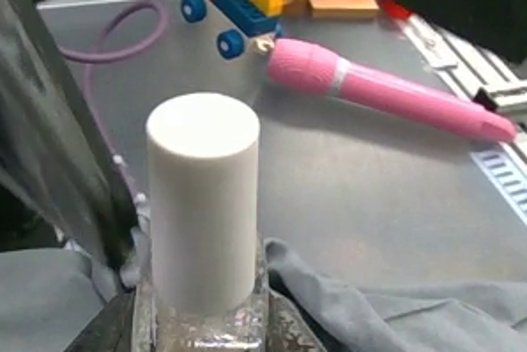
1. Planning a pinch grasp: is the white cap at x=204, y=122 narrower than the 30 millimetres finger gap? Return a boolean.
True
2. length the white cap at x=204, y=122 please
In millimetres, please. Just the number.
32
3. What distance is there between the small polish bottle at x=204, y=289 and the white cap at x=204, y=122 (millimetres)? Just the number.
25
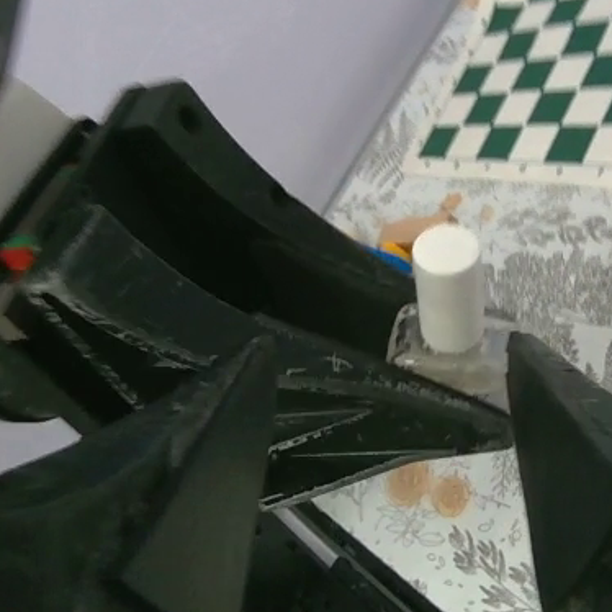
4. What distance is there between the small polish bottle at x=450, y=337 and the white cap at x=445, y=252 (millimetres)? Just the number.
24
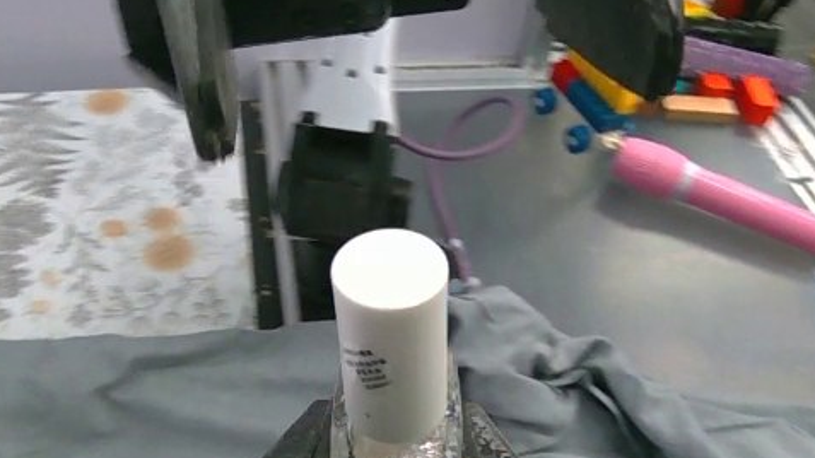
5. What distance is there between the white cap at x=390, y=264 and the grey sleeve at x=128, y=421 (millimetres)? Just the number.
412
